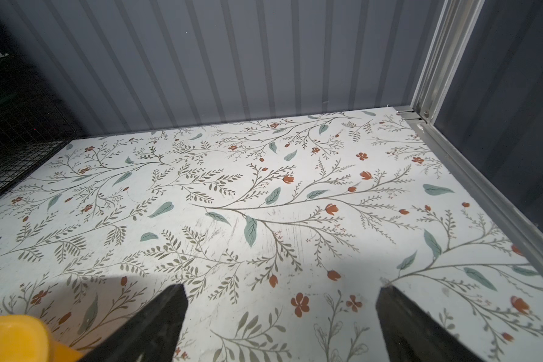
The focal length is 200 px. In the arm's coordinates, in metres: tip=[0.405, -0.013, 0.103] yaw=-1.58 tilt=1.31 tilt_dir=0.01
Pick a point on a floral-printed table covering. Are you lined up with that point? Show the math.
Floral-printed table covering: at (221, 228)
Going straight down, the gripper lands at: (294, 348)
Error right in the picture ≈ -0.082 m
Error up in the picture ≈ 0.107 m
Picture right, in the arm's axes = (cos(yaw), sin(yaw)) = (cos(-1.58), sin(-1.58)) = (-0.009, -1.000)
Picture up, in the arm's axes = (-sin(yaw), cos(yaw)) = (1.000, -0.009)
Move = error right * picture right + error up * picture up = -0.082 * (-0.009, -1.000) + 0.107 * (1.000, -0.009) = (0.108, 0.081) m
Goal = tip + move = (0.405, -0.013) + (0.108, 0.081) = (0.513, 0.068) m
Length of the move = sqrt(0.108^2 + 0.081^2) = 0.135 m
Lined up (within 0.02 m)? 0.135 >= 0.02, so no
